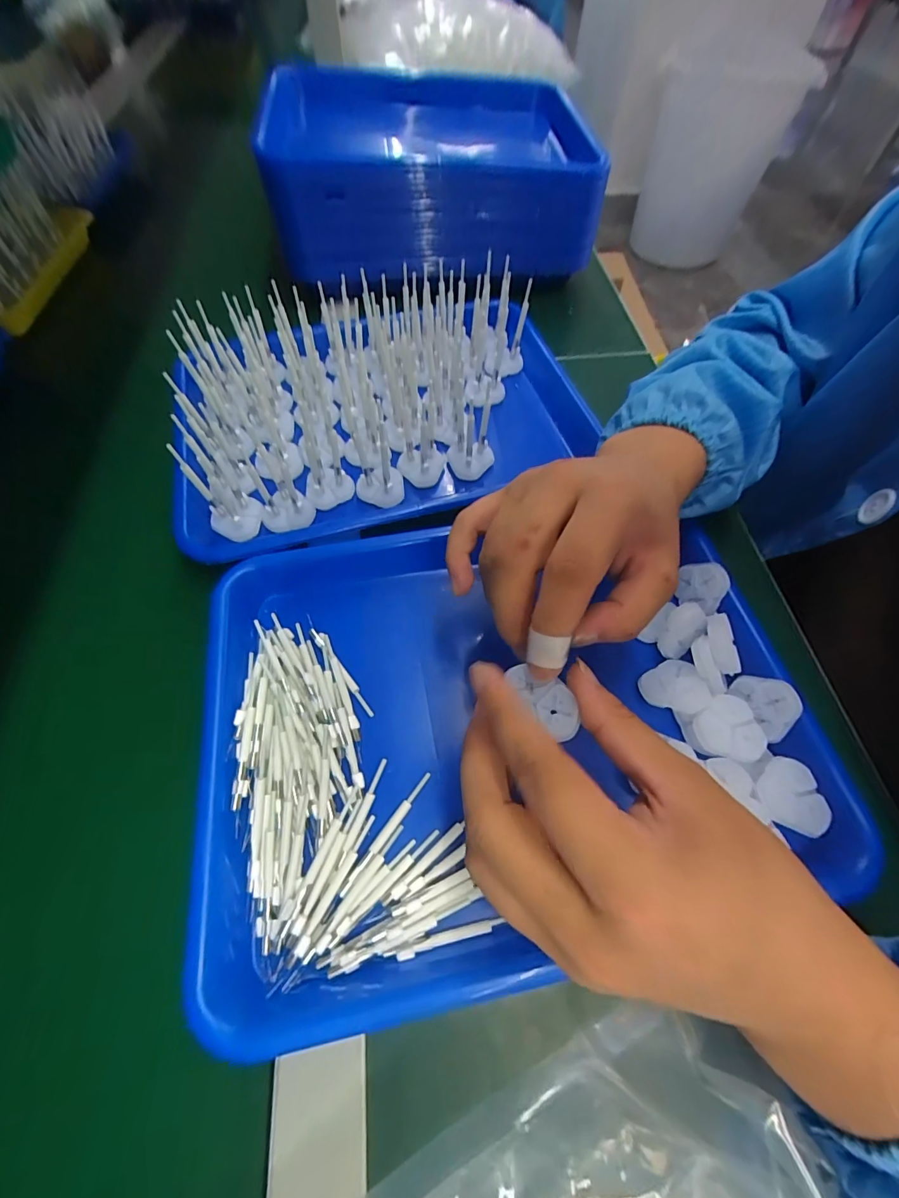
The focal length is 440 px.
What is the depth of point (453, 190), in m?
0.451
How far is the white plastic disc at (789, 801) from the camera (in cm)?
23.1
